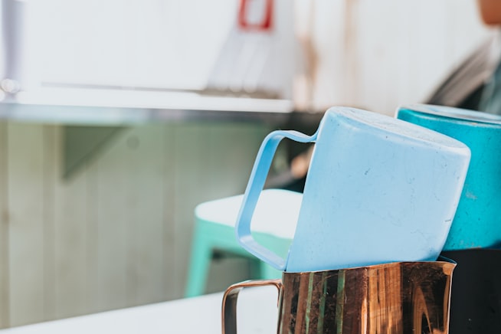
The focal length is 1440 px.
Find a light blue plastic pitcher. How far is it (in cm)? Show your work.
Pixel: (365, 193)
Edges: (236, 226), (467, 166)
Size in the image = √((467 - 236)² + (226 - 166)²) = 239 px
True size ≈ 11.2 cm
Depth = focal length · true size / size in the image = 1440 · 11.2 / 239 = 67.5 cm
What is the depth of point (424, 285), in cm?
69.3
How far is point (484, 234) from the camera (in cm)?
74.8
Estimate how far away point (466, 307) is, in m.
0.75
